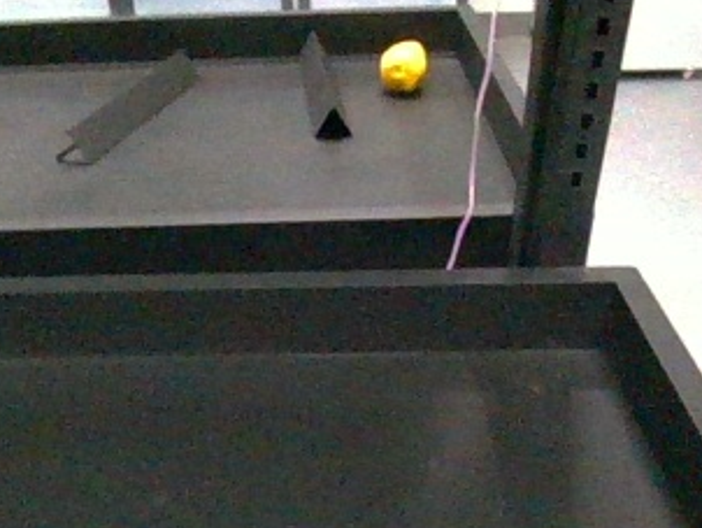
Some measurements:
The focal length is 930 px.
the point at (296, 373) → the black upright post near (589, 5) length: 376 millimeters
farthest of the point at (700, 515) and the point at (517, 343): the point at (517, 343)
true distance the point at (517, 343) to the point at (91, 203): 548 millimeters
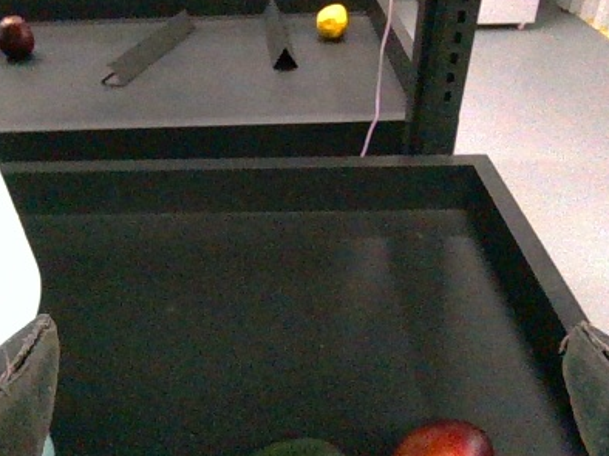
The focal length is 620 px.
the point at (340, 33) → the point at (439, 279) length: 809 millimeters
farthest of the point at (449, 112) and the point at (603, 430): the point at (449, 112)
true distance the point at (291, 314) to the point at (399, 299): 124 millimeters
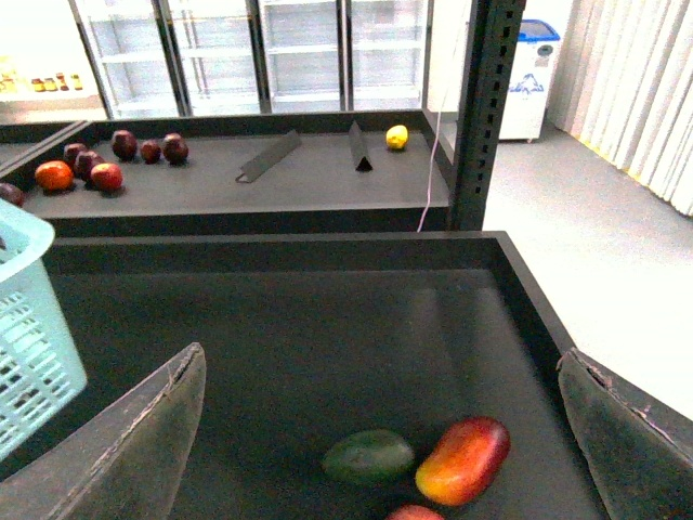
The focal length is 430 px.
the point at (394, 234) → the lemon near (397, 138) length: 656 millimeters
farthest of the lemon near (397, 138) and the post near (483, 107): the lemon
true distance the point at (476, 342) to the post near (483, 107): 374 millimeters
